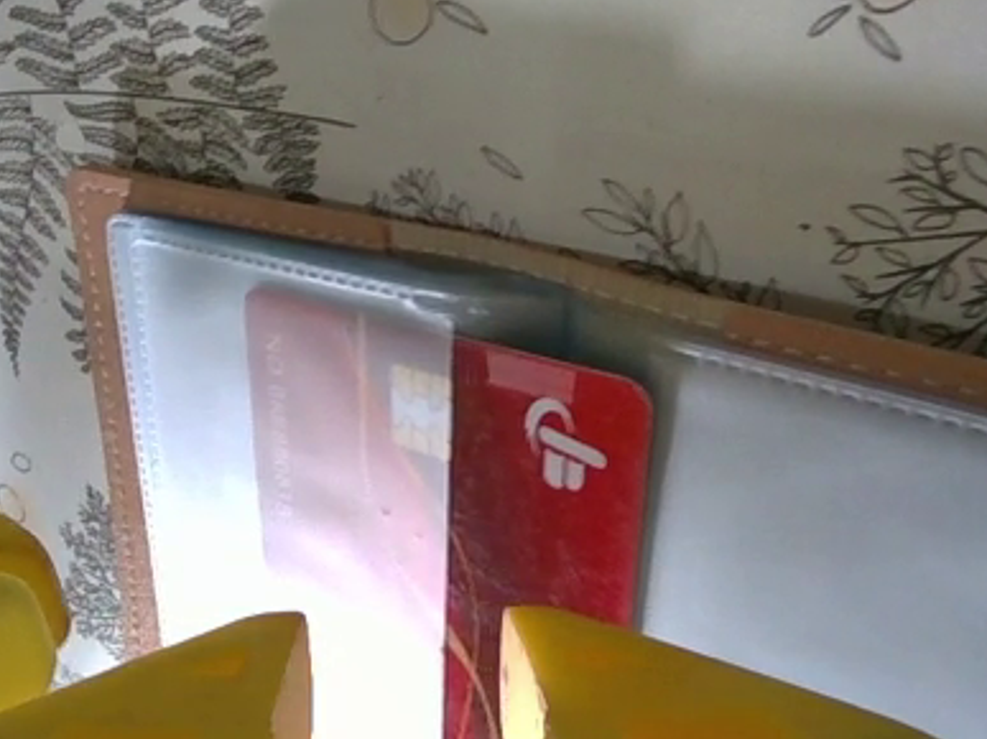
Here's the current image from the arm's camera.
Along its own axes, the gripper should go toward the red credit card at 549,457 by 1.5 centimeters right and 0.9 centimeters up.
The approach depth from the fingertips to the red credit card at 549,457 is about 1.9 centimeters.
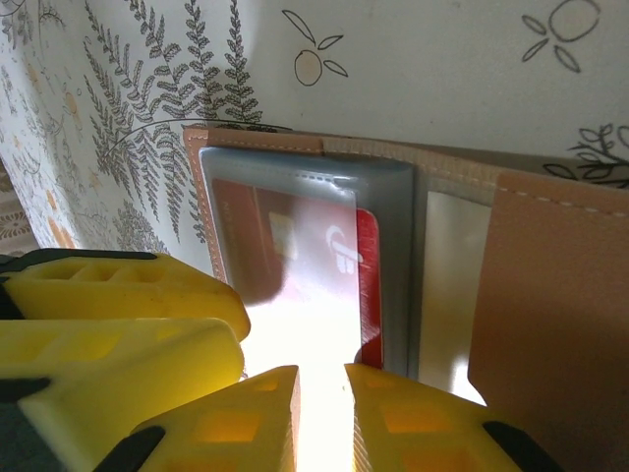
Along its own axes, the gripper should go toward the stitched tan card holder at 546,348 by 3.6 centimeters right and 2.9 centimeters up.
